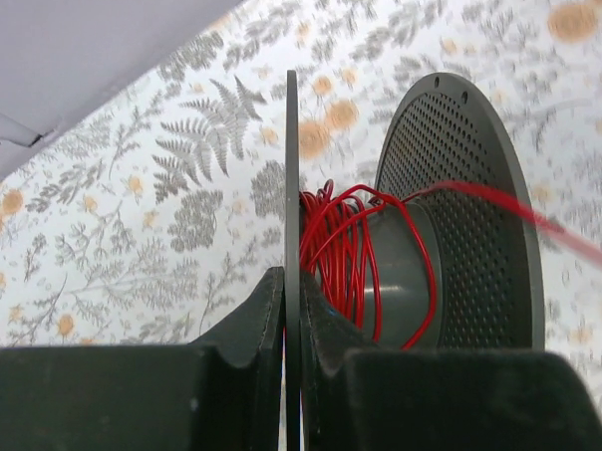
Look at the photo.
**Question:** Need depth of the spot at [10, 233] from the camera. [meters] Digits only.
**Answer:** 0.441

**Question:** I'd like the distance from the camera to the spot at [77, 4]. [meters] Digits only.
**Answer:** 0.355

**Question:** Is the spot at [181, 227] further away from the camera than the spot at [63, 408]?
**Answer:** yes

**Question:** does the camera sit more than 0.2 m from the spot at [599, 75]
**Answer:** yes

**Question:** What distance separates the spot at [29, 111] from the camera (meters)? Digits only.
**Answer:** 0.417

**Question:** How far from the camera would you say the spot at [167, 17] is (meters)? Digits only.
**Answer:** 0.416

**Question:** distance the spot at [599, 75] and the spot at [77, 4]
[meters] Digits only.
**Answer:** 0.475

